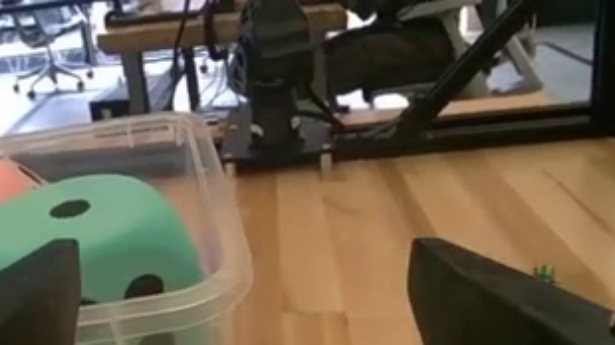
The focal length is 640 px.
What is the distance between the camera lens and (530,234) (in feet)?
1.841

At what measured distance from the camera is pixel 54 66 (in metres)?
4.175

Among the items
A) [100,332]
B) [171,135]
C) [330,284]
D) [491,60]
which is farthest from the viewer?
[491,60]

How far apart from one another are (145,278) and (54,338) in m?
0.148

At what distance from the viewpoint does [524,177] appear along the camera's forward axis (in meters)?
0.676

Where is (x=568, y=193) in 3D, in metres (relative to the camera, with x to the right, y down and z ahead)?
(0.233, 0.018, 0.634)

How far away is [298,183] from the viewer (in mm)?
697

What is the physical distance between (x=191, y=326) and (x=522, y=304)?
0.490 ft

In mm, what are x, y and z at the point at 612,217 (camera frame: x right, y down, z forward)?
(248, 36, 583)

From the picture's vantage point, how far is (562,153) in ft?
2.378

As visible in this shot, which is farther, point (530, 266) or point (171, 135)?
point (530, 266)

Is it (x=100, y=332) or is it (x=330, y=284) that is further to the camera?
(x=330, y=284)

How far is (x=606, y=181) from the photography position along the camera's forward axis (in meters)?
0.652

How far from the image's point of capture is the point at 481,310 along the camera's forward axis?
9.1 cm

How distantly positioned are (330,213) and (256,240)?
0.083 meters

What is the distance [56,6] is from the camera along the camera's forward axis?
3.812 metres

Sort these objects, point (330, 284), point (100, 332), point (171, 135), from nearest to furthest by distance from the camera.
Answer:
point (100, 332)
point (171, 135)
point (330, 284)

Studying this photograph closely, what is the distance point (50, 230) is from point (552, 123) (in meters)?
0.645

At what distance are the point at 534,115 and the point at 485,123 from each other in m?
0.057

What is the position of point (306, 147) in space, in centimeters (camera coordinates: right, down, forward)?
(-0.4, -2.8, 72.9)

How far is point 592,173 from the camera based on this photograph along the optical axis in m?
0.670

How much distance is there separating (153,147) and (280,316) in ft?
0.496

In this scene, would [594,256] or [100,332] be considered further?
[594,256]
